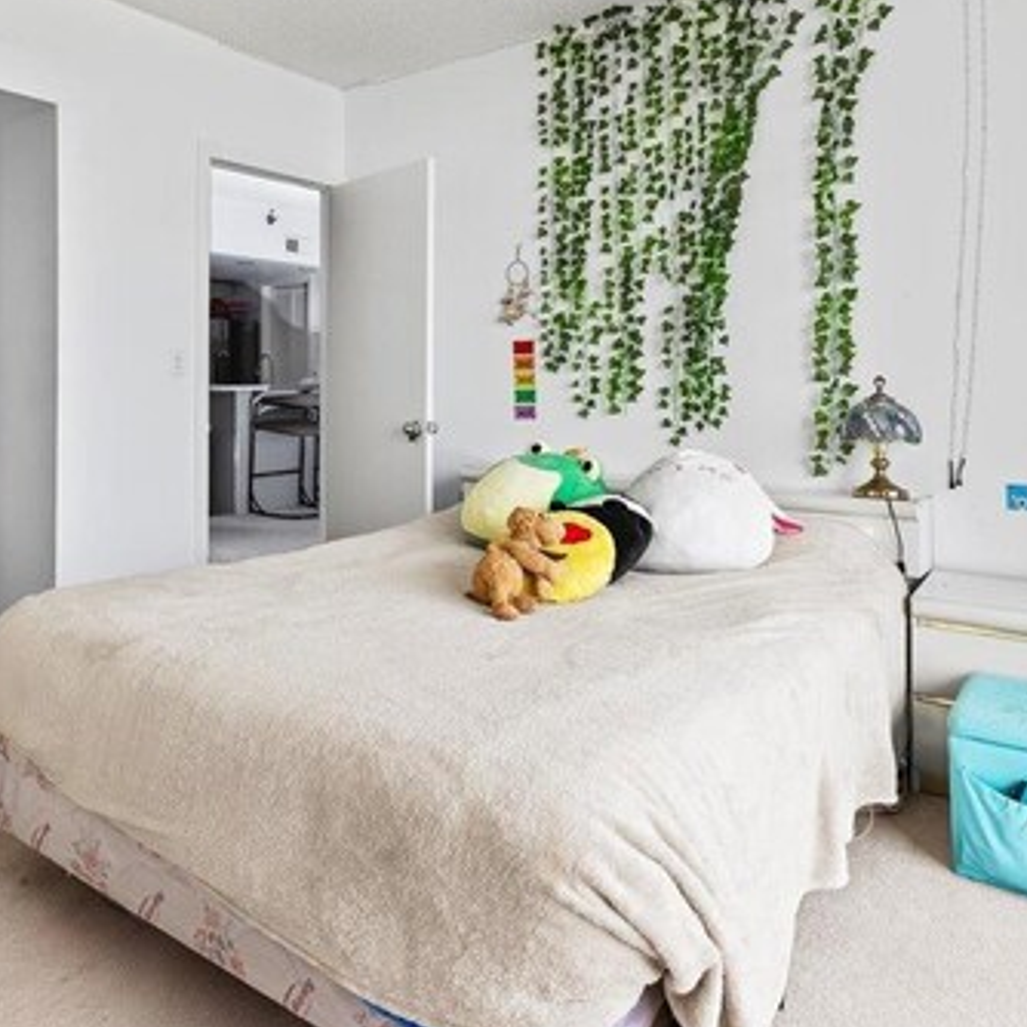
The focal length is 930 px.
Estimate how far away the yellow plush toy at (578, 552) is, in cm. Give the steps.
Opposite edges: (577, 511), (577, 602)
Physical size ≈ 22.9 cm
Apparent size = 602 - 511 = 91 px
Depth = focal length * physical size / apparent size = 930 * 22.9 / 91 = 234.0 cm
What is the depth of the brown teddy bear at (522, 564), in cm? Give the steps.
Opposite edges: (547, 513), (492, 614)
Physical size ≈ 27.2 cm
Apparent size = sqrt((547 - 492)^2 + (614 - 513)^2) = 115 px
Depth = focal length * physical size / apparent size = 930 * 27.2 / 115 = 220.0 cm
